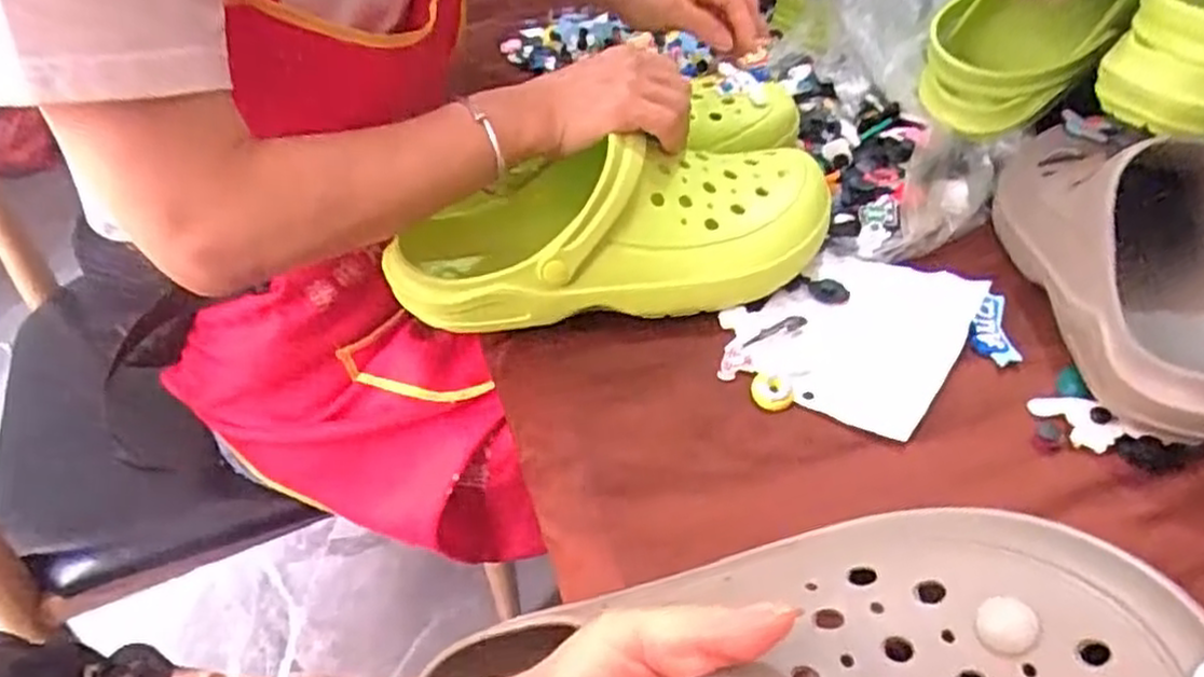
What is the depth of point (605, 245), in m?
0.465
